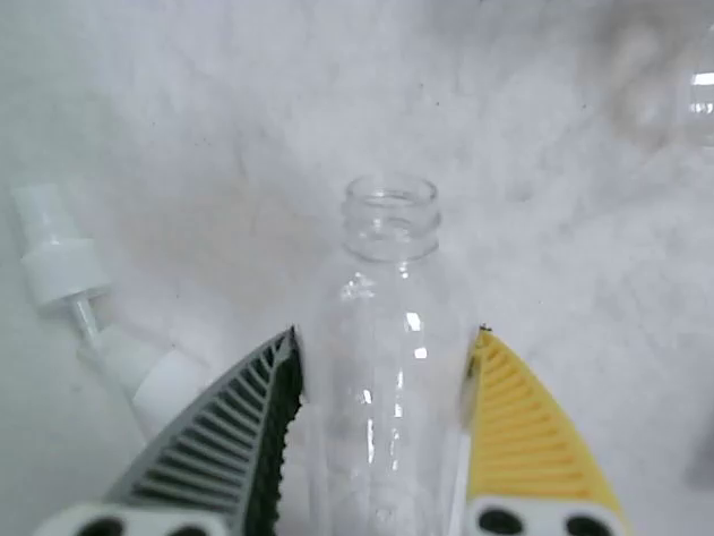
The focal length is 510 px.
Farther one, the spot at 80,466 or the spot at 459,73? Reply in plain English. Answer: It would be the spot at 80,466.
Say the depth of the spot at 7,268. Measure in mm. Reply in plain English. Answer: Depth: 188 millimetres.
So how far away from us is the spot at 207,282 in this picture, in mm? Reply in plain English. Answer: Around 183 millimetres.
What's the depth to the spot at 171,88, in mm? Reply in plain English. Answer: Depth: 172 millimetres.
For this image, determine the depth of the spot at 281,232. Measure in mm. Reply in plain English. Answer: Maybe 179 millimetres.
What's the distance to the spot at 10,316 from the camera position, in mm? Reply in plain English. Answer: It's about 192 millimetres away.
